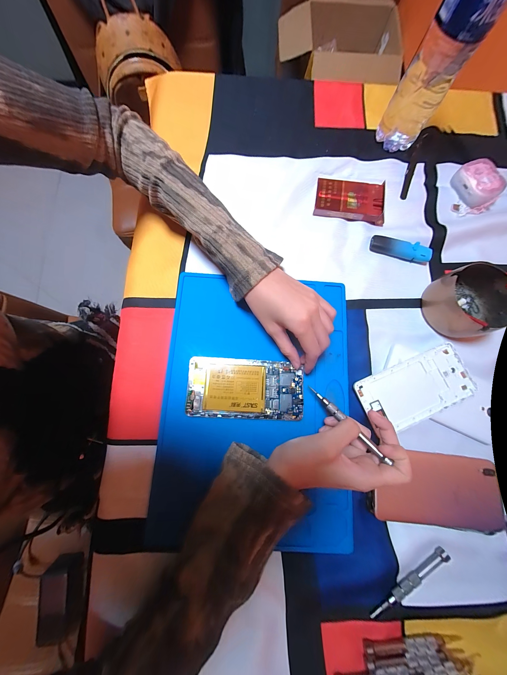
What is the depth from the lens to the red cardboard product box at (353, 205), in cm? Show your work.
Edge pixels: (315, 199), (384, 205)
Physical size across the view ≈ 10.2 cm
Apparent size = sqrt((384 - 315)^2 + (205 - 199)^2) = 69 px
Focal length ≈ 220 px
Distance from the camera = focal length * physical size / apparent size = 220 * 10.2 / 69 = 32.5 cm
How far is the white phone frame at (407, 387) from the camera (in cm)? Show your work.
Edge pixels: (366, 412), (463, 365)
Physical size across the view ≈ 13.4 cm
Apparent size = sqrt((463 - 366)^2 + (412 - 365)^2) = 108 px
Distance from the camera = focal length * physical size / apparent size = 220 * 13.4 / 108 = 27.3 cm
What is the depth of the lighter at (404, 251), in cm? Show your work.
Edge pixels: (369, 244), (432, 255)
Physical size across the view ≈ 9.2 cm
Apparent size = sqrt((432 - 369)^2 + (255 - 244)^2) = 64 px
Distance from the camera = focal length * physical size / apparent size = 220 * 9.2 / 64 = 31.6 cm
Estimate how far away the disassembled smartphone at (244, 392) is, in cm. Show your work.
Edge pixels: (187, 386), (303, 391)
Physical size across the view ≈ 14.3 cm
Apparent size = sqrt((303 - 187)^2 + (391 - 386)^2) = 116 px
Distance from the camera = focal length * physical size / apparent size = 220 * 14.3 / 116 = 27.1 cm
